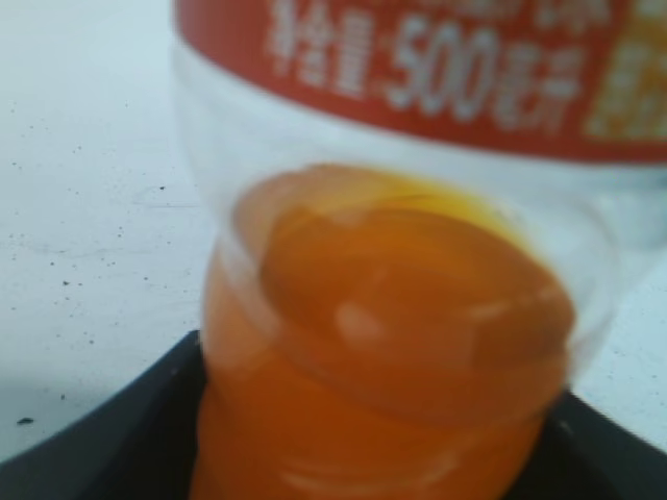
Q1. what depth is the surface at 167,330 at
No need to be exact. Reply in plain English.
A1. Roughly 16 cm from the viewpoint.

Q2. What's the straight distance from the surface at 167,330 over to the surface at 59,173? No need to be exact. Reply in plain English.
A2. approx 11 cm

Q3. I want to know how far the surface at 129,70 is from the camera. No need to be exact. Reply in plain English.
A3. I'd say 33 cm.

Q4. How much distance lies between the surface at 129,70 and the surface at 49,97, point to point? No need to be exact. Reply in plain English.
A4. 6 cm or so.

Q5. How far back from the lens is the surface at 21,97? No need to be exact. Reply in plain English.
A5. About 28 cm from the camera.

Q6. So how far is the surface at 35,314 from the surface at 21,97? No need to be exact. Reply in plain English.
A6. 17 cm

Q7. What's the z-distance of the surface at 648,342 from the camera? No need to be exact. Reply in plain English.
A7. 20 cm.

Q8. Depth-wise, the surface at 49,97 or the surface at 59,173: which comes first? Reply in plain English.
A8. The surface at 59,173, by the look of it.

